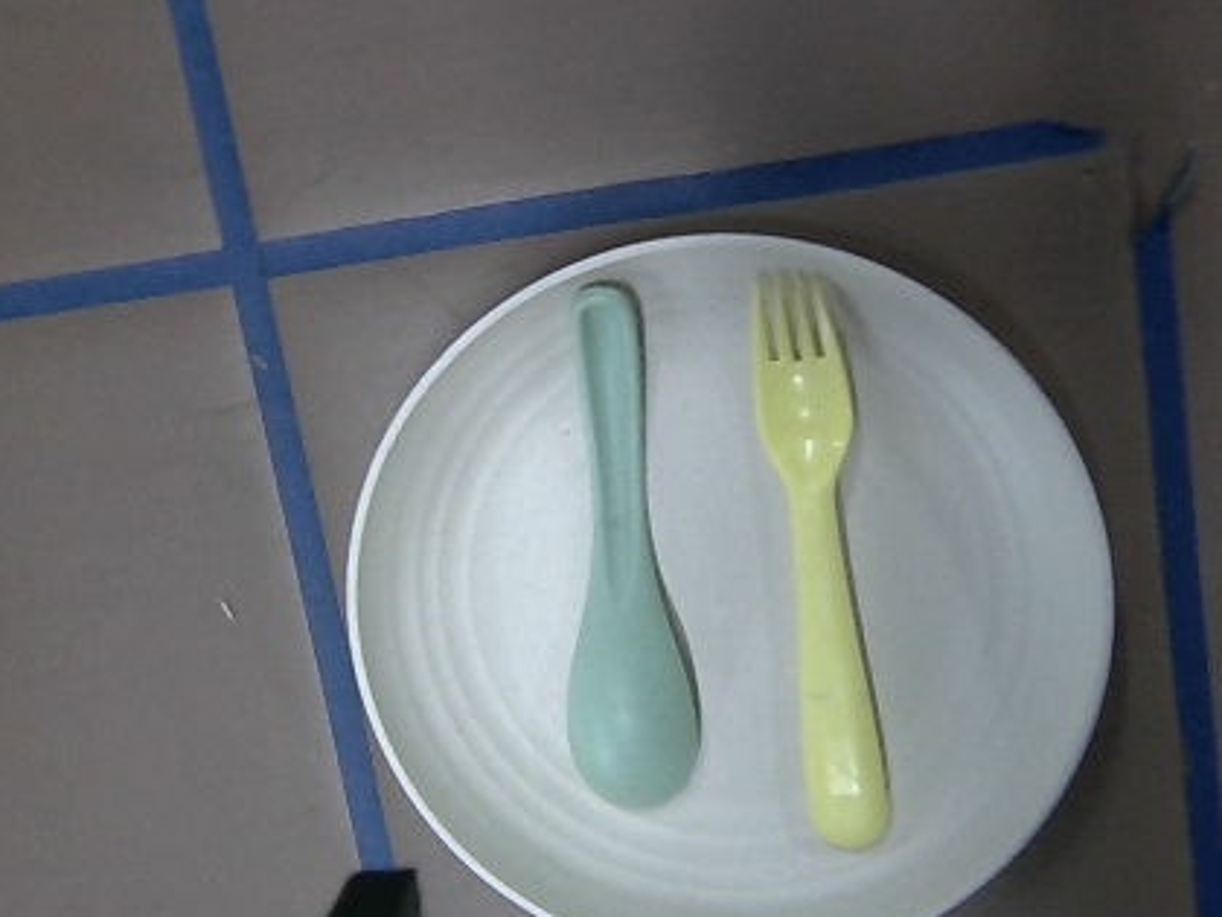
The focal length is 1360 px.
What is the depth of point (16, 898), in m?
0.424
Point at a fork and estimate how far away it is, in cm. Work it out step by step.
Location: (827, 612)
Opposite edges: (793, 276), (843, 847)
Size in pixels = √((843 - 793)² + (847 - 276)²) = 573 px
Physical size ≈ 16.2 cm
Depth = focal length · physical size / size in pixels = 1360 · 16.2 / 573 = 38.5 cm
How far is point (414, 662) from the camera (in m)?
0.385
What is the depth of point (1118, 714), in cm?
39.2
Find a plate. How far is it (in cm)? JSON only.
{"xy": [990, 612], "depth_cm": 38.6}
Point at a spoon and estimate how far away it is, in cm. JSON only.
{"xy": [621, 612], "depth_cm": 38.2}
